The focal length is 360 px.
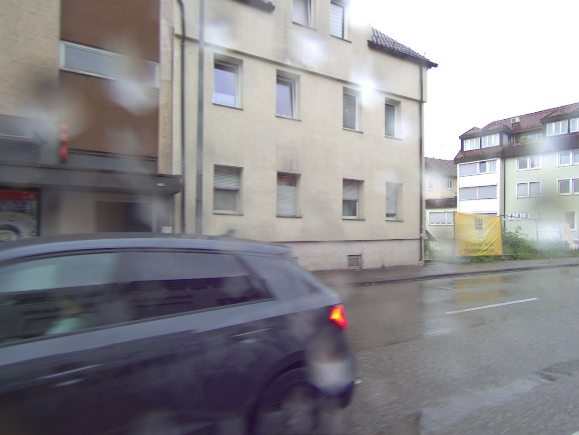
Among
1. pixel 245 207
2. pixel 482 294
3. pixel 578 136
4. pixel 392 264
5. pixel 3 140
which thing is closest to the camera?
pixel 3 140

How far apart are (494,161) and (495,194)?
3.59m

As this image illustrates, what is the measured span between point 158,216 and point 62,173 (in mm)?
2327

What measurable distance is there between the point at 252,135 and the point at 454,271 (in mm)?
7732

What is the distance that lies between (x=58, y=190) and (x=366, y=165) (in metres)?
8.91

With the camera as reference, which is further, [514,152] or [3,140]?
[514,152]

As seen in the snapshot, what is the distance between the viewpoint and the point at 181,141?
9.38 m

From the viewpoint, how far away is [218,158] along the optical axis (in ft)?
32.3

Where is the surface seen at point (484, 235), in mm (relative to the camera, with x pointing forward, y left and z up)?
(15689, -8846, -796)

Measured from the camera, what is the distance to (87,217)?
342 inches

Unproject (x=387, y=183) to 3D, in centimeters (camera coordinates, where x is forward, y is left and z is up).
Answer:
(1313, -365, 119)

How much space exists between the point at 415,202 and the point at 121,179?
10.0m

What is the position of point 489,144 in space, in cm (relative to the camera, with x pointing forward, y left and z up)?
(3973, -2284, 796)

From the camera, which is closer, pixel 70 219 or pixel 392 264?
pixel 70 219

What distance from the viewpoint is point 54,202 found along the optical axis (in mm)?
8376

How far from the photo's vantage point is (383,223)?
41.3 feet

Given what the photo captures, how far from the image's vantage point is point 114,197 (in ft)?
29.2

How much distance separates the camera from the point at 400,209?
42.8 ft

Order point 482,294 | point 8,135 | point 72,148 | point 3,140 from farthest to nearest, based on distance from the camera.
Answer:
point 482,294 → point 72,148 → point 8,135 → point 3,140

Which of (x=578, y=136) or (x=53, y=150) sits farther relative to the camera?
(x=578, y=136)

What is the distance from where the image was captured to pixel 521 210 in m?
36.6

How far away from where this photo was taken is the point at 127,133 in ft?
29.7

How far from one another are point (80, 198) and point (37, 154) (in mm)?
1327
